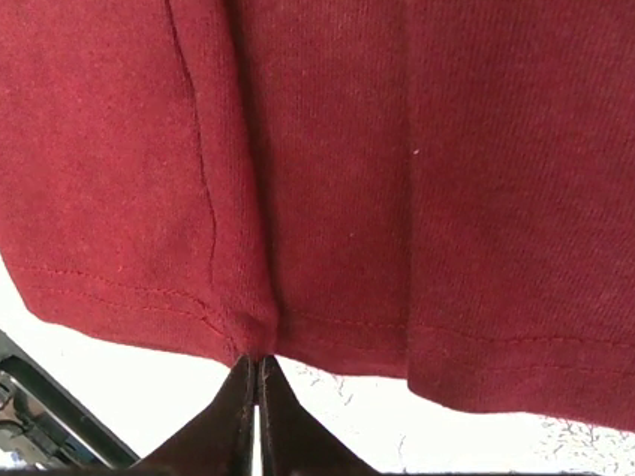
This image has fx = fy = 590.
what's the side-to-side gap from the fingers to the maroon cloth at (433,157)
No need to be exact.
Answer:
3 cm right
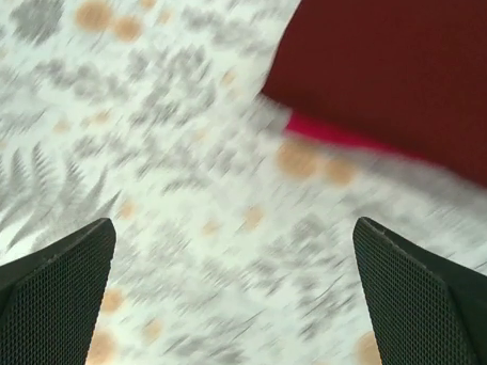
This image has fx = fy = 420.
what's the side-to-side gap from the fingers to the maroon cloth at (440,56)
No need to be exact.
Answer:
18 cm right
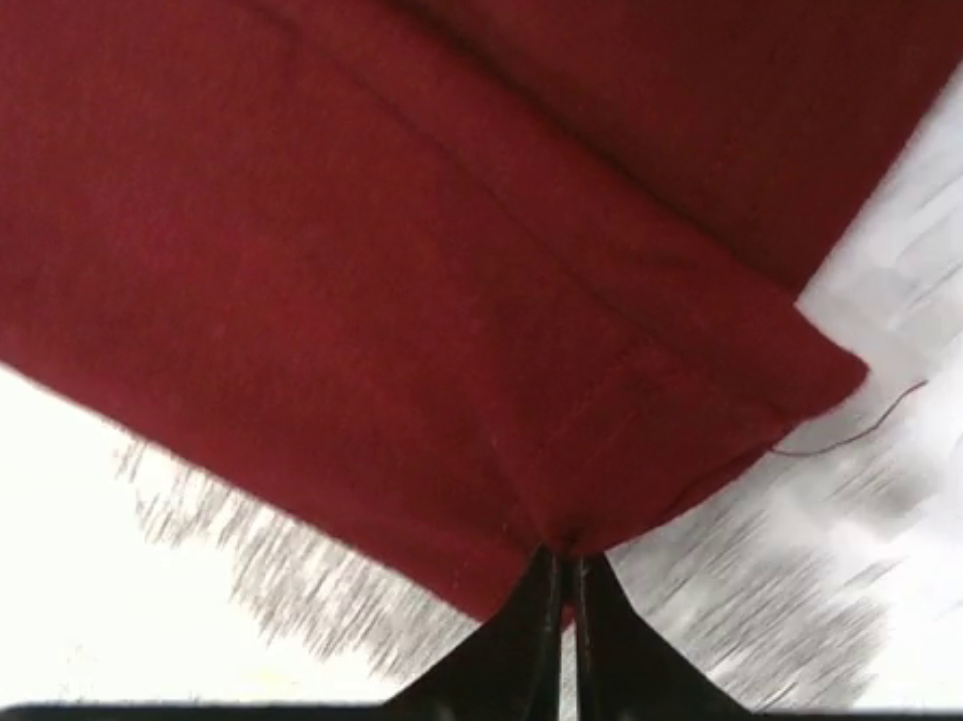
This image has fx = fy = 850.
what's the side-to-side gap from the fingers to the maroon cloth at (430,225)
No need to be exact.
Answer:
2 cm left
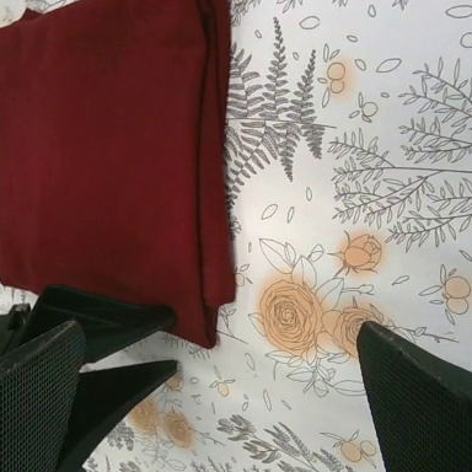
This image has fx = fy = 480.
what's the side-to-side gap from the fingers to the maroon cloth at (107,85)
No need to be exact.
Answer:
7 cm left
